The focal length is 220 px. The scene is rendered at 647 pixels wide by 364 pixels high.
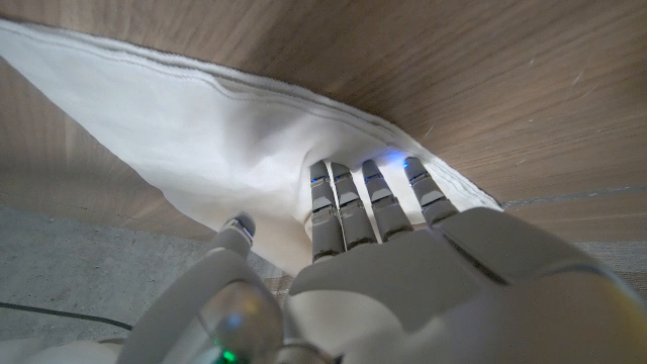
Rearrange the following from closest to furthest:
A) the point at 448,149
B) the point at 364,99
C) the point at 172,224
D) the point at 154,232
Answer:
the point at 364,99, the point at 448,149, the point at 172,224, the point at 154,232

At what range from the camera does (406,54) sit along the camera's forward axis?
0.107 meters

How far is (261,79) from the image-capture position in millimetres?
124

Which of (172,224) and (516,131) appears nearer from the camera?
(516,131)

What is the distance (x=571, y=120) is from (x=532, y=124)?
1.9 centimetres

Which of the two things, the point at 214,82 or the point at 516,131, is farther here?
the point at 516,131

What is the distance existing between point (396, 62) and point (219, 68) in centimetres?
9.3

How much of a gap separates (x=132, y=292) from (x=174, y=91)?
0.818 metres

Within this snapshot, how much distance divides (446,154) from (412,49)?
0.099m

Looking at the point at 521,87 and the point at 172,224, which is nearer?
the point at 521,87

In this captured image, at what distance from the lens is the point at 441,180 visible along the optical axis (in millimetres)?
197

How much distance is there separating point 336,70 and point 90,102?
161mm

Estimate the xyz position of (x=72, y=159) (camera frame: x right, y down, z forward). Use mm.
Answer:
(-280, -30, 256)

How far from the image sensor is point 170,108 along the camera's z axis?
0.461 feet

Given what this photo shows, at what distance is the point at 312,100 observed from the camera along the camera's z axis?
133mm

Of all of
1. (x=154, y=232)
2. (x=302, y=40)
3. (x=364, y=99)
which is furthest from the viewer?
(x=154, y=232)

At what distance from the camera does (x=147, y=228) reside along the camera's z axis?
2.174 feet

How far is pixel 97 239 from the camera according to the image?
2.159 feet

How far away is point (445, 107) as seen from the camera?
0.134 meters

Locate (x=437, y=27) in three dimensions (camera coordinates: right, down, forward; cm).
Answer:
(5.0, -6.3, 9.6)

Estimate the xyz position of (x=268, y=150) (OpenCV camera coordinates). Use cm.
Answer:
(-3.6, -2.5, 16.1)

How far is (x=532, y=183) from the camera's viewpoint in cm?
21.0

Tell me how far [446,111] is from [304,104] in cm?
8.6
